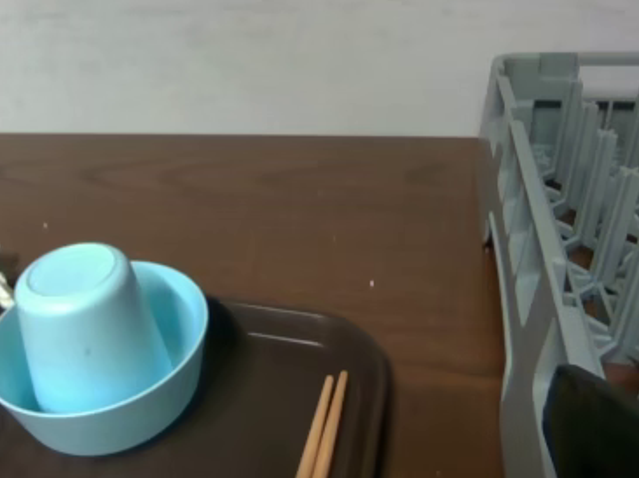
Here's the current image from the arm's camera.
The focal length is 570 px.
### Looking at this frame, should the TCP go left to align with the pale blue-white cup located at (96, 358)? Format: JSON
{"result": true}

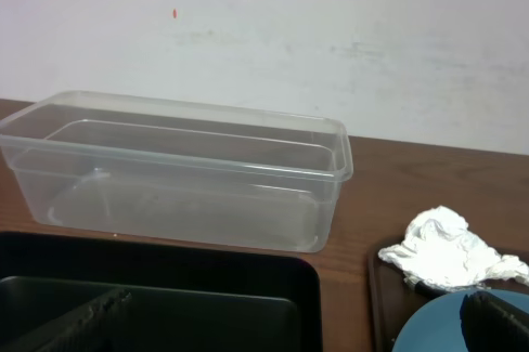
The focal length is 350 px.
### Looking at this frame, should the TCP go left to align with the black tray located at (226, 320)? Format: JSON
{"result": true}

